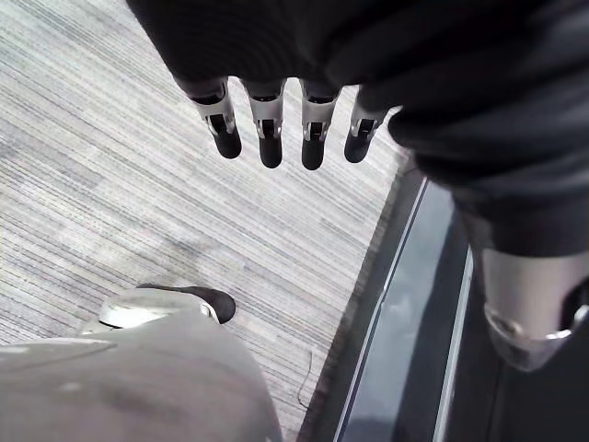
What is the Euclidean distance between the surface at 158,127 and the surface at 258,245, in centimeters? Roughly 31.8 cm
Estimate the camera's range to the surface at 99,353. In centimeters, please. Roughly 13.8 cm
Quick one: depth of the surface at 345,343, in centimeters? Roughly 60.7 cm
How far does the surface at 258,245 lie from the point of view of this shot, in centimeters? Roughly 60.1 cm
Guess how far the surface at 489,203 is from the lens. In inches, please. Roughly 2.5 in
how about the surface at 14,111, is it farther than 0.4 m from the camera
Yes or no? Yes
